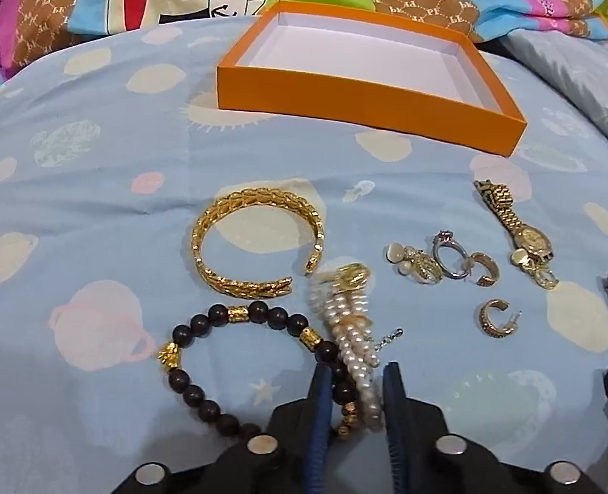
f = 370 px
* **distance point (x=543, y=426) to point (x=95, y=414) (m):** 0.18
* **point (x=150, y=408) camera distance (m):** 0.12
* **depth at point (x=184, y=293) (m):** 0.15
* **far object point (x=95, y=414) vs point (x=602, y=157):** point (x=602, y=157)
* **camera range to point (x=543, y=426) (m):** 0.12
* **distance camera to point (x=144, y=333) (m):** 0.14
* **distance between point (x=150, y=408) and point (x=184, y=293) (m):** 0.05
